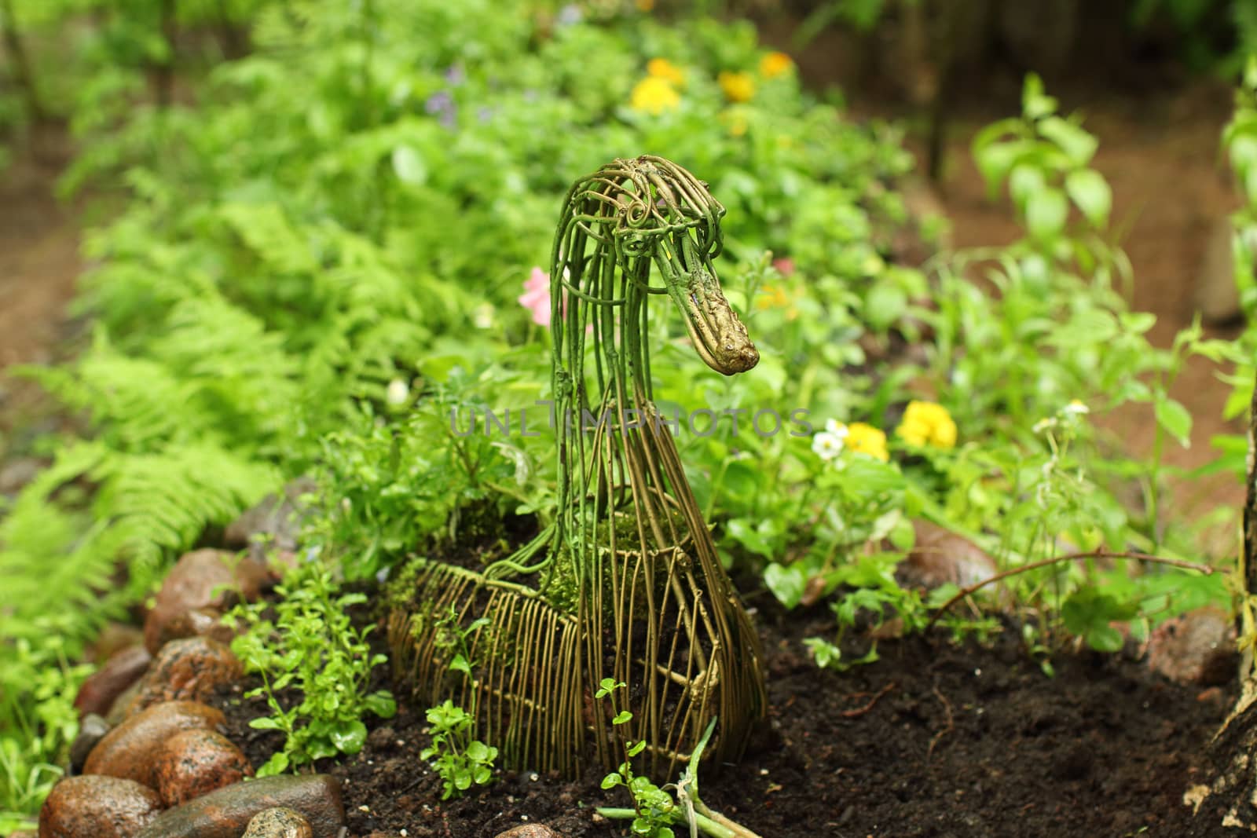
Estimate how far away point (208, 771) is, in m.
2.029
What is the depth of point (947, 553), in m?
2.680
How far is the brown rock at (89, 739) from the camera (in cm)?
243.8
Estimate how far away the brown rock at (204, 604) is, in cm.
265.8
